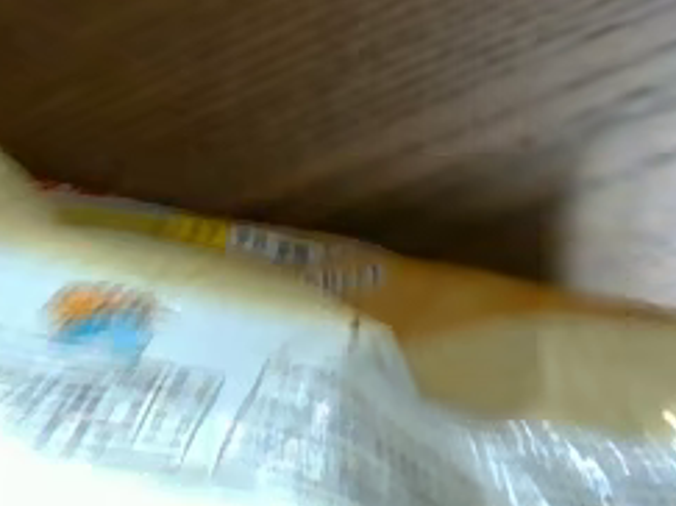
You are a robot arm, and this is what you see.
**Question:** I'd like the distance from the camera to the surface at (404, 62). Give it in cm. Just the number.
**Answer:** 15.3

**Question:** What's the range from the camera to the surface at (465, 198) in cm? Just the number.
**Answer:** 16.4

**Question:** From this vantage point, how far off is the surface at (465, 354) in cm? Just the number.
**Answer:** 14.2

**Question:** Please report the distance between the lens and the surface at (243, 196). Give it in cm. Just the number.
**Answer:** 15.4

**Question:** Work out how far the surface at (340, 56) is from the camera's viewpoint. Give it in cm. Just the number.
**Answer:** 15.0

**Question:** How far apart are the surface at (427, 196) and the surface at (243, 196) in real space, point to point in cm? Just the number.
**Answer:** 3.2

**Question:** How far from the camera would you say the surface at (427, 196) is in cm? Just the number.
**Answer:** 16.2

